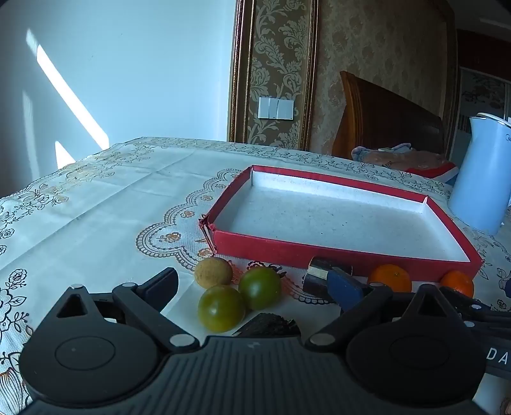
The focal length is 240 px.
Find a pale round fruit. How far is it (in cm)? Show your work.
Location: (213, 271)
Edges: (194, 276), (231, 267)
Span in the image = √((231 − 194)² + (276 − 267)²) = 38 px
Real span ≈ 3.1 cm
Distance from the camera = focal length × real span ÷ span in the image = 240 × 3.1 ÷ 38 = 19.6 cm
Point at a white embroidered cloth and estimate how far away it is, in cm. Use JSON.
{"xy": [114, 218], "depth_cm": 27.3}
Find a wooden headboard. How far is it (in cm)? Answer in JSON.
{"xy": [378, 118], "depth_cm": 120.7}
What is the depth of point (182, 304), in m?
0.17
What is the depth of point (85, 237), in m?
0.23
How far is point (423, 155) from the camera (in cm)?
128.2
